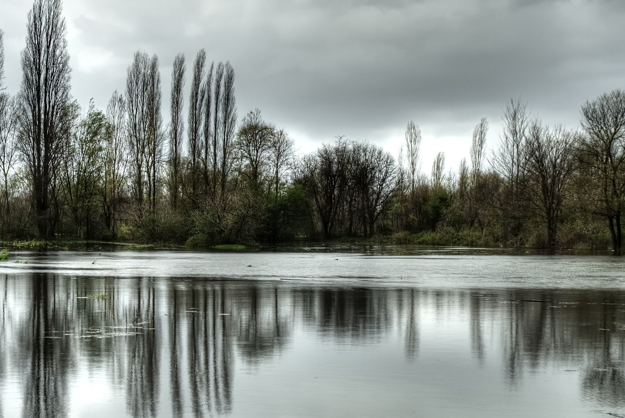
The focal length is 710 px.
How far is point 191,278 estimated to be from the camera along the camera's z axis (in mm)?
18431

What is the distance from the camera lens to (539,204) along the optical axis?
5401 centimetres

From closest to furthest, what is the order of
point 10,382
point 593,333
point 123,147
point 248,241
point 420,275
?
point 10,382
point 593,333
point 420,275
point 248,241
point 123,147

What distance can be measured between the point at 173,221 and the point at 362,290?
39.3 m

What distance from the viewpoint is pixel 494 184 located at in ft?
206

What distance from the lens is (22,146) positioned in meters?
52.9

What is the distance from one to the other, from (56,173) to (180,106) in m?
13.3

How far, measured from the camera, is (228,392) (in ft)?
18.1

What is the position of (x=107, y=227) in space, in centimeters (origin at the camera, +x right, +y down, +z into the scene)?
(-1805, 160, 6220)

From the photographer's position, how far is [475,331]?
9.12m

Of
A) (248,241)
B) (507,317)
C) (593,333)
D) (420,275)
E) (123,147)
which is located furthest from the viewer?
(123,147)

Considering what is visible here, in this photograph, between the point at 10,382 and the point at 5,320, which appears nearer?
the point at 10,382

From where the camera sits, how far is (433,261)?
3060cm

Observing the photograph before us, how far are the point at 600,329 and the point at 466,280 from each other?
9535mm

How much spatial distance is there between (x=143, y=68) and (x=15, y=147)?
1281cm

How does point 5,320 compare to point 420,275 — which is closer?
point 5,320

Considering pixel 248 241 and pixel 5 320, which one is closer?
pixel 5 320

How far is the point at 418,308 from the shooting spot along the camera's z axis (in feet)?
38.6

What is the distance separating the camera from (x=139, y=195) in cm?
6088

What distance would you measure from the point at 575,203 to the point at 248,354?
43865 millimetres

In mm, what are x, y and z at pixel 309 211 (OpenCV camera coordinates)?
(-287, 289, 69473)

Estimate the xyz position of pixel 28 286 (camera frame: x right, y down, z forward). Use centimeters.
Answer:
(-612, 167, 1515)

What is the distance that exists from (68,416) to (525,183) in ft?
176
